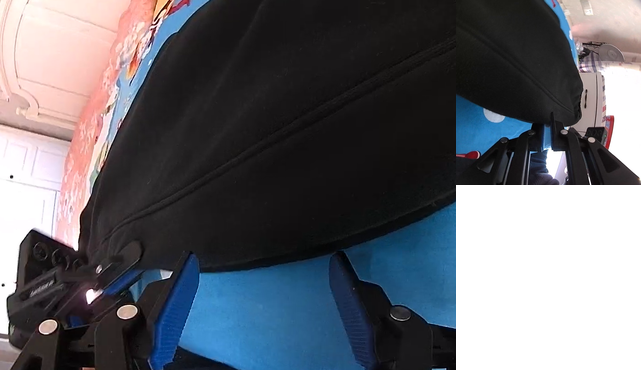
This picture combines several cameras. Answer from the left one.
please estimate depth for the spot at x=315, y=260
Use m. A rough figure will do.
Roughly 0.14 metres.
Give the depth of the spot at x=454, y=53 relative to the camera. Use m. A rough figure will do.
I'd estimate 0.07 metres.
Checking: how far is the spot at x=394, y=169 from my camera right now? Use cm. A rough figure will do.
The spot at x=394, y=169 sits about 10 centimetres away.
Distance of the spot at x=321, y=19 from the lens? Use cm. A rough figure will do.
Looks like 13 centimetres.
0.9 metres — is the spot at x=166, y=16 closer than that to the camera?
Yes.
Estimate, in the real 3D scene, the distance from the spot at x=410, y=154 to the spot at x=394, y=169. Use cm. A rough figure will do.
Around 1 centimetre, point to point.
